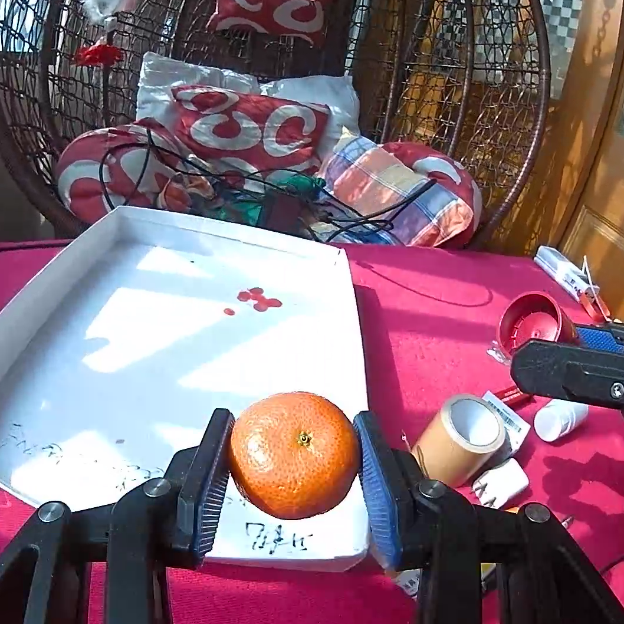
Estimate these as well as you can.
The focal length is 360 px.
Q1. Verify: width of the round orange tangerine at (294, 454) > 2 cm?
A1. Yes.

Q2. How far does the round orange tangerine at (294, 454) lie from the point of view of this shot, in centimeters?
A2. 9.5 cm.

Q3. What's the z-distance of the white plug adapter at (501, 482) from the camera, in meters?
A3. I'd estimate 0.199 m.

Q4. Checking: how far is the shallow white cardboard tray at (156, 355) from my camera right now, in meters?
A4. 0.251 m from the camera.

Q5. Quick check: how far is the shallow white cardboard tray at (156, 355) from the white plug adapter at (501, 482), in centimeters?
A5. 25.8 cm

